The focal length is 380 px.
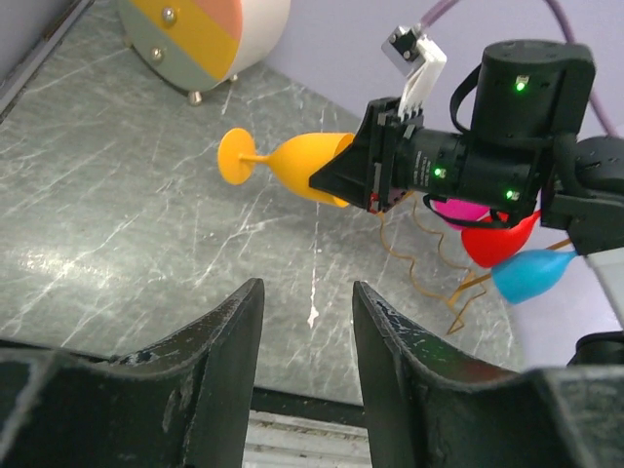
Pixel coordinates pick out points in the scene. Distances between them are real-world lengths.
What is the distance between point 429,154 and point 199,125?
0.500 meters

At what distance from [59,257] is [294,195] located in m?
0.405

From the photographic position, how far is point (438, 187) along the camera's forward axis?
0.327m

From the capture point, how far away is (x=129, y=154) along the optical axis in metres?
0.591

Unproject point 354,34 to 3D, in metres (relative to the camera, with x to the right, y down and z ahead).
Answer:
(0.094, -0.438, 0.822)

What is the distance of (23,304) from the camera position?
1.420 feet

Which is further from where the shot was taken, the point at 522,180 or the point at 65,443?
the point at 522,180

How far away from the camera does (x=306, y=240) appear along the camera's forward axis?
2.316 ft

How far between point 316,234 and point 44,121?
463 mm

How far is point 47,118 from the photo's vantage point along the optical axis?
0.546 m

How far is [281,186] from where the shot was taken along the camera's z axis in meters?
0.734

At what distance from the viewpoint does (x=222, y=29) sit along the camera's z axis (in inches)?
22.55

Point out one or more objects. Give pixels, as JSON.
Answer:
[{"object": "glass", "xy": [292, 166]}]

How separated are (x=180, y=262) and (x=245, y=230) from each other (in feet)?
0.419

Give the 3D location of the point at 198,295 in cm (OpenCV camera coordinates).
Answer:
(-16.1, 8.5, 54.8)

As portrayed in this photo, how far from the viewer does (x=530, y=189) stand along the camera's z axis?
29.9 centimetres

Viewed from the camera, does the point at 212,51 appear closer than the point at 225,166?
No

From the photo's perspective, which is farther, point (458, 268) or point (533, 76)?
point (458, 268)
